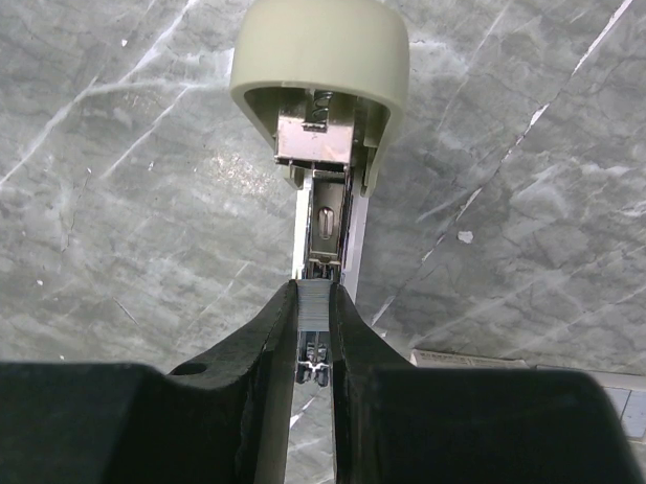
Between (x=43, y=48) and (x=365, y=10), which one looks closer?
(x=365, y=10)

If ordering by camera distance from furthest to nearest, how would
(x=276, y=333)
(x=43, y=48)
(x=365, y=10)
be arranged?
(x=43, y=48) → (x=276, y=333) → (x=365, y=10)

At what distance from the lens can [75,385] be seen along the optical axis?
0.109 ft

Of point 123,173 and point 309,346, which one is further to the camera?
point 123,173

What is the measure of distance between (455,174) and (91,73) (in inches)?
6.23

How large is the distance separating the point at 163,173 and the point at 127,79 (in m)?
0.040

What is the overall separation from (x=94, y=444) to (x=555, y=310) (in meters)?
0.203

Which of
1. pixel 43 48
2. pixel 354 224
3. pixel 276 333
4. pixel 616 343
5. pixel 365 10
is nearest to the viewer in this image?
pixel 365 10

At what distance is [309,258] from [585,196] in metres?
0.120

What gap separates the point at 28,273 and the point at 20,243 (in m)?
0.016

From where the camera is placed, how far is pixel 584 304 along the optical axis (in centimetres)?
18.7

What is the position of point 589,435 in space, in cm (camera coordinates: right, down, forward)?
(2.0, 1.4, 3.0)

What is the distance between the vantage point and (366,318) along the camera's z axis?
0.199m

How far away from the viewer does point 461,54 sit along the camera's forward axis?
0.157 m

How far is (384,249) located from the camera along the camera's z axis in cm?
18.6

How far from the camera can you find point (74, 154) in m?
0.184

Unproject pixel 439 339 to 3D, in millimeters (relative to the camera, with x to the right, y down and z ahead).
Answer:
(56, 47, 199)

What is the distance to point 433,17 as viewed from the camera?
154 millimetres

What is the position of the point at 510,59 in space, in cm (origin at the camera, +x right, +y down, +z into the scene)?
(7.2, -7.0, 15.6)

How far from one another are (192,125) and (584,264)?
0.182 meters

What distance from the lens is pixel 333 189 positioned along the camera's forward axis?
0.451 ft

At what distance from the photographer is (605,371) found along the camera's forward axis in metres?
0.197

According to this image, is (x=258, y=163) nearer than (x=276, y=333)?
No
